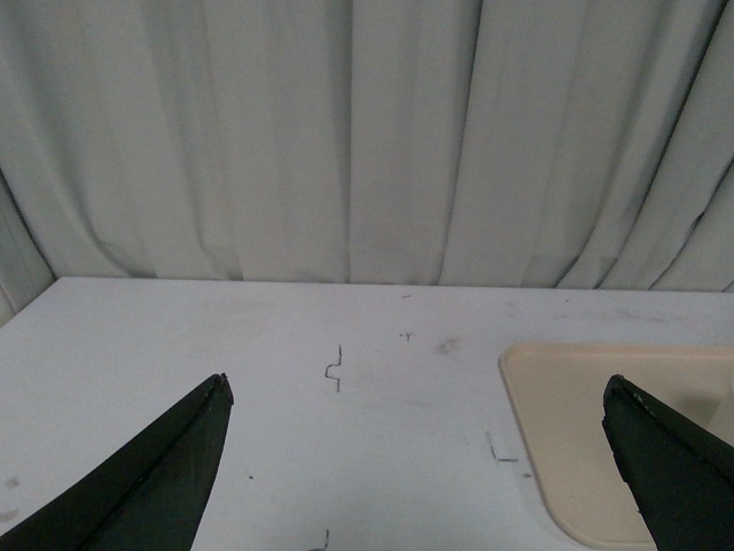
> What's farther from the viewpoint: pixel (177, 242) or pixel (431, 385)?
Pixel (177, 242), by depth.
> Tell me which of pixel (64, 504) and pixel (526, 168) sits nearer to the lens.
It's pixel (64, 504).
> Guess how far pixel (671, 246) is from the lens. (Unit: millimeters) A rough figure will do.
Depth: 567 mm.
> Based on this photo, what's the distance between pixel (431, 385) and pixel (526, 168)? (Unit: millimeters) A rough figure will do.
Around 256 mm, point to point.
